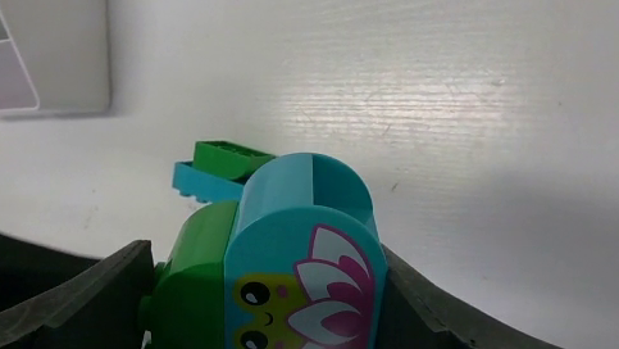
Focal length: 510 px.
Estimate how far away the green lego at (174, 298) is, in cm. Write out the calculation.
Actual span ≈ 1.9 cm
Opposite edges: (147, 297), (223, 301)
Apparent span = √((223 − 147)² + (301 − 297)²) = 76 px
Distance = focal length × actual span ÷ apparent span = 510 × 1.9 ÷ 76 = 12.8 cm
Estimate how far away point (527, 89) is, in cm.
26.6
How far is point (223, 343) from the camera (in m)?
0.13
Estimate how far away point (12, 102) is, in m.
0.41
